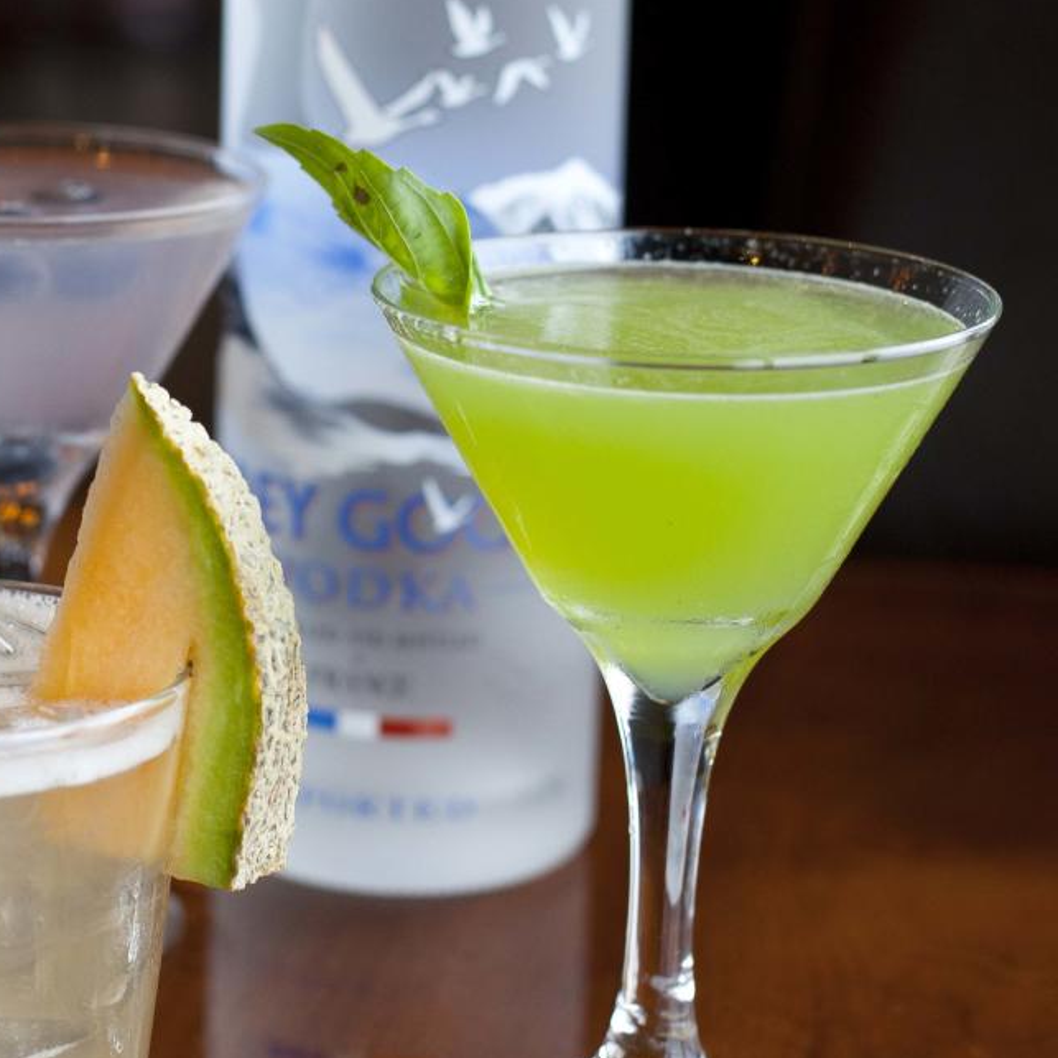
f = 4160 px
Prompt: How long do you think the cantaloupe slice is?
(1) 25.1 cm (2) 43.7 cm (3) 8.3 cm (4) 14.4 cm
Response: 3

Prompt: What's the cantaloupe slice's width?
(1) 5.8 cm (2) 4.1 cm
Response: 2

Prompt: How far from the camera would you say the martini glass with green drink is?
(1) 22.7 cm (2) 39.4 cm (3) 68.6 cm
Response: 3

